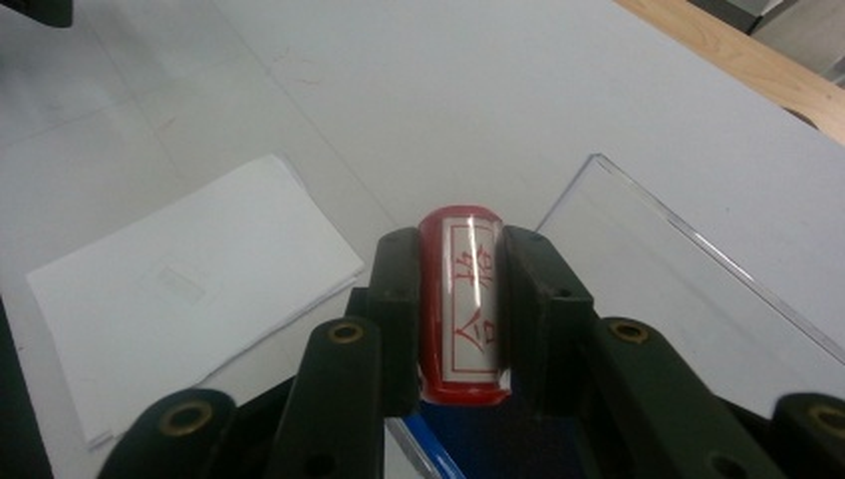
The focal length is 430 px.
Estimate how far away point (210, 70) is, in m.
0.325
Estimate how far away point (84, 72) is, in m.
0.319
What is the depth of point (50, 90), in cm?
30.8
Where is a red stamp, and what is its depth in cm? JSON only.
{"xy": [461, 304], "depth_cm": 9.3}
